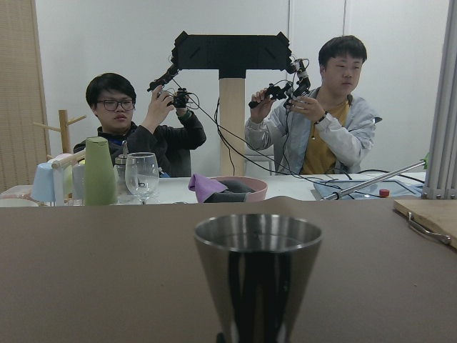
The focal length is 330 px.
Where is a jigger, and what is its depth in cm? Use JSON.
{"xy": [258, 257], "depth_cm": 14.0}
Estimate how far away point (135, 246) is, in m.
0.497
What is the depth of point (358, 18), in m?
2.487
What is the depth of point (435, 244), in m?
0.504
